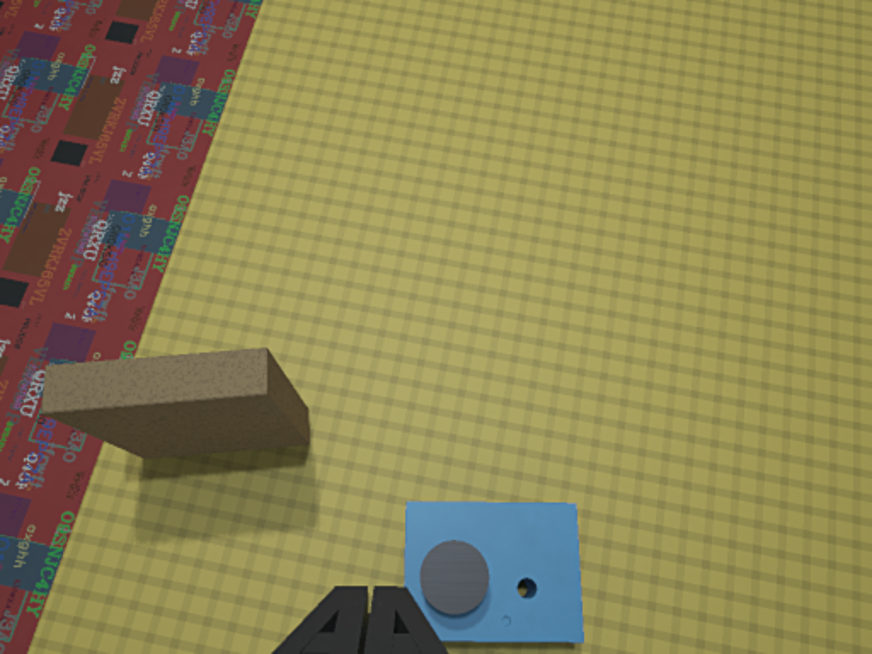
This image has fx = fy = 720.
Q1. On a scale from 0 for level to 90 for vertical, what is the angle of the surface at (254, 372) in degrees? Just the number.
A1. 0

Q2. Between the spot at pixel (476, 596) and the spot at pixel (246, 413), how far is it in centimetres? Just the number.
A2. 17

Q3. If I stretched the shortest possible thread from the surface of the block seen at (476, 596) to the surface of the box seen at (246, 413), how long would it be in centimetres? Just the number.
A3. 8

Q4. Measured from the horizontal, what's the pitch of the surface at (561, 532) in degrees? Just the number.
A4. 0

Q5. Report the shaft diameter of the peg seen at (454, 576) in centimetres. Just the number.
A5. 4

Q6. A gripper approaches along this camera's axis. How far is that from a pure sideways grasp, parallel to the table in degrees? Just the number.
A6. 70

